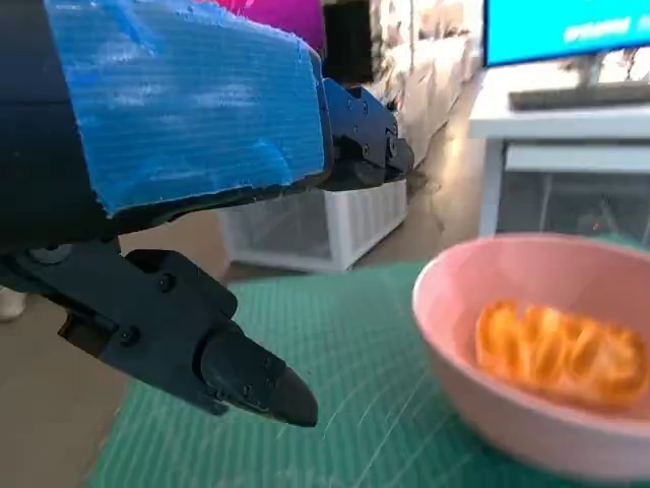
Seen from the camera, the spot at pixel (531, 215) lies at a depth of 1240 millimetres.
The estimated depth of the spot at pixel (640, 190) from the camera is 1107 millimetres.
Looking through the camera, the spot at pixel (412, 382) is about 329 millimetres away.
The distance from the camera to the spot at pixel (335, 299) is 454 millimetres.
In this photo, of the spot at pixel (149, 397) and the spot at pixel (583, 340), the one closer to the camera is the spot at pixel (583, 340).
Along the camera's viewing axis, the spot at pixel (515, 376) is 269 millimetres out.
